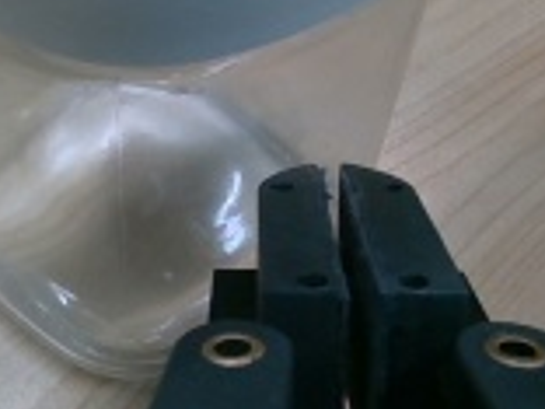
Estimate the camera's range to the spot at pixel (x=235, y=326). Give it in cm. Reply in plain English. In camera coordinates, the spot at pixel (x=235, y=326) has a depth of 7.8cm.
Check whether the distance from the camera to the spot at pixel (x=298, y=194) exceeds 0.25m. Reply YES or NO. NO
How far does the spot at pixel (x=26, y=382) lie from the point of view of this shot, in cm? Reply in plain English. The camera is separated from the spot at pixel (x=26, y=382) by 18.1cm.
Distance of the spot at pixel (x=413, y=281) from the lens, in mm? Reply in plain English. Looking through the camera, the spot at pixel (x=413, y=281) is about 83mm away.
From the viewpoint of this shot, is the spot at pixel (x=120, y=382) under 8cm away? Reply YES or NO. NO
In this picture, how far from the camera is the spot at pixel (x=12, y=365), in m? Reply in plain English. The distance from the camera to the spot at pixel (x=12, y=365) is 0.182m.
